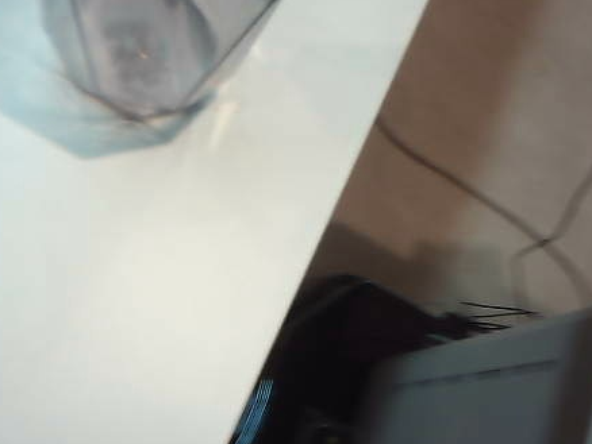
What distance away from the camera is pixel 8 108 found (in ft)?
0.73

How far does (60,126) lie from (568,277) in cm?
114.2

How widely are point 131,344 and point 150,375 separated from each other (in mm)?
13

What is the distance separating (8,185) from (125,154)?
4.3cm

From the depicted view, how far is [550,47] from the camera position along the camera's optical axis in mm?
1291

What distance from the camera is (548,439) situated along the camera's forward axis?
0.49 m

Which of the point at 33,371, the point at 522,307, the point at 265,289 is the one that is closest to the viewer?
the point at 33,371

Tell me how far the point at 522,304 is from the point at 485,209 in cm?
18.4

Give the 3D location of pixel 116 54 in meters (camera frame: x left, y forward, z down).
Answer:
(0.057, 0.194, -0.053)

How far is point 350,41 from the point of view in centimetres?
28.3

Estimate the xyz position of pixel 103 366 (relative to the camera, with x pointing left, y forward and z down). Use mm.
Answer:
(69, 216, 52)

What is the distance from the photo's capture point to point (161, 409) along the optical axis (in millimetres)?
220

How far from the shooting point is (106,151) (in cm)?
23.2

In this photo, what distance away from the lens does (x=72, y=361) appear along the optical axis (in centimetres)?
21.3

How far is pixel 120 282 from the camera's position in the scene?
8.83 inches

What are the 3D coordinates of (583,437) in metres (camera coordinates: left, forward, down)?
(-0.210, 0.456, 0.158)

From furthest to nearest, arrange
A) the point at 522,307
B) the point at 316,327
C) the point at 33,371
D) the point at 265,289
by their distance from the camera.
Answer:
the point at 522,307
the point at 316,327
the point at 265,289
the point at 33,371

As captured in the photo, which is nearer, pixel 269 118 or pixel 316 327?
pixel 269 118

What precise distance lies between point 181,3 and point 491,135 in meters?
1.11

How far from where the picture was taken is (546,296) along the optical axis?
116.0 cm

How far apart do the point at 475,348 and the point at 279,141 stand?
47.0 centimetres

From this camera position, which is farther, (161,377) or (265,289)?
(265,289)

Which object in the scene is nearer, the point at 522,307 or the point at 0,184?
the point at 0,184
